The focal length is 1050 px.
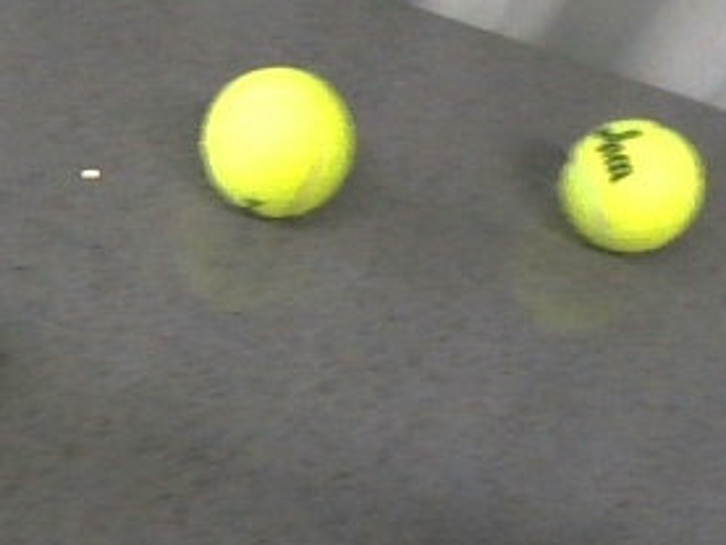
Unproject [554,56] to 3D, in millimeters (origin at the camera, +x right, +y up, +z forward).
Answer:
(126, 143, 709)

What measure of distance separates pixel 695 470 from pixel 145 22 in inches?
14.14

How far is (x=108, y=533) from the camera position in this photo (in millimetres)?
342

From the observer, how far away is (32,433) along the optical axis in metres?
0.358

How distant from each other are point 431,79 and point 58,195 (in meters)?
0.262

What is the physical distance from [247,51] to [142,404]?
26.1 centimetres

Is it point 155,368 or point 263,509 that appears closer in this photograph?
point 263,509

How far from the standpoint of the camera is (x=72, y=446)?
0.360 m

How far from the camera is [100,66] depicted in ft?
1.717

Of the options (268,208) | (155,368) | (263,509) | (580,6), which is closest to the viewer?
(263,509)

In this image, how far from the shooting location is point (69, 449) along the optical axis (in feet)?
1.178

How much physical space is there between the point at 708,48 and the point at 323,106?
1.164 ft

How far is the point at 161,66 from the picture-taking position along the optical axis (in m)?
0.542

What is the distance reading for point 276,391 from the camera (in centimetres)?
41.2

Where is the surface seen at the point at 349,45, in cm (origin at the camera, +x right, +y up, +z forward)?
(-0.9, 13.4, 62.5)

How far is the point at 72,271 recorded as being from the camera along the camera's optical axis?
1.375ft

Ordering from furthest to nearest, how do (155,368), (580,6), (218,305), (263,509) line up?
1. (580,6)
2. (218,305)
3. (155,368)
4. (263,509)

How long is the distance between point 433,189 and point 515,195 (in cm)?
5.1

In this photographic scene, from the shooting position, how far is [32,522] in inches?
13.16

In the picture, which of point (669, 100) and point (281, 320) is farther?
point (669, 100)

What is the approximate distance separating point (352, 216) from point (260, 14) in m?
0.172

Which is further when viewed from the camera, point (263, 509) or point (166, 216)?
point (166, 216)

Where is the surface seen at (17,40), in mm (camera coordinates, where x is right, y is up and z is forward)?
(-173, 116, 515)
